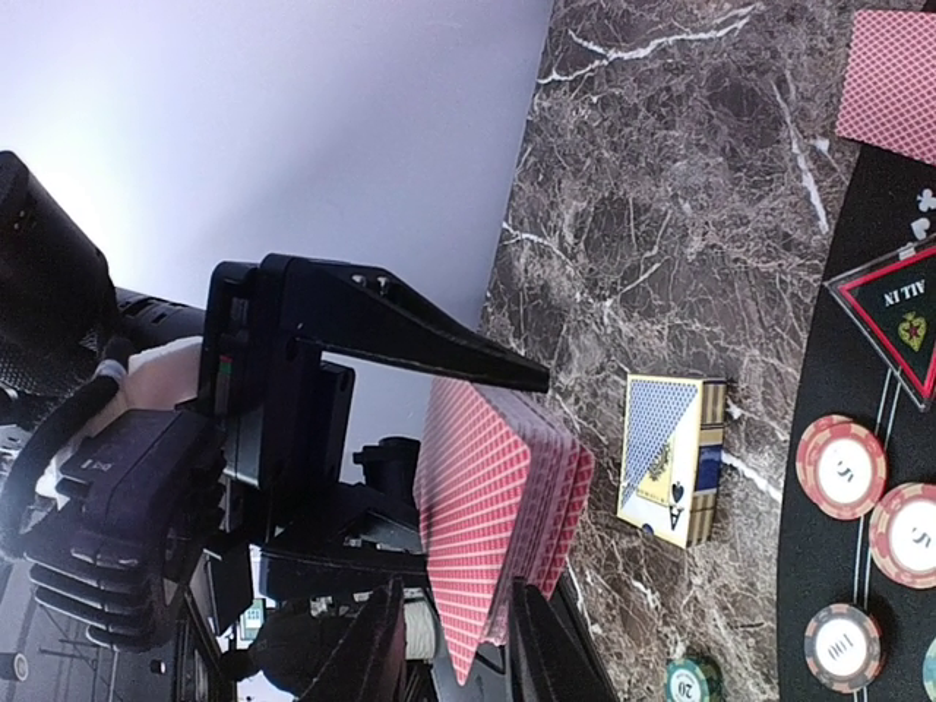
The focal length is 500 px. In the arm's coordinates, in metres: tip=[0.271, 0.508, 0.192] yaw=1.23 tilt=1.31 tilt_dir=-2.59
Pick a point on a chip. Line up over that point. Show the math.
Chip: pixel (840, 457)
Spot straight below the gripper: (456, 606)
Offset right in the picture ≈ -0.010 m, after correcting for the viewing angle (in raw pixels, the point is right of the landing spot)
Offset up in the picture ≈ 0.021 m
Picture right, in the arm's axes = (cos(yaw), sin(yaw)) = (cos(1.23), sin(1.23)) = (0.334, 0.942)
Picture up, in the arm's axes = (-sin(yaw), cos(yaw)) = (-0.942, 0.334)
Move = offset right * picture right + offset up * picture up = -0.010 * (0.334, 0.942) + 0.021 * (-0.942, 0.334) = (-0.023, -0.002) m
Goal = tip + move = (0.271, 0.508) + (-0.023, -0.002) = (0.248, 0.506) m
Length of the move = sqrt((-0.023)^2 + (-0.002)^2) = 0.023 m
Lined up to begin with (within 0.02 m)? 0.023 >= 0.02, so no
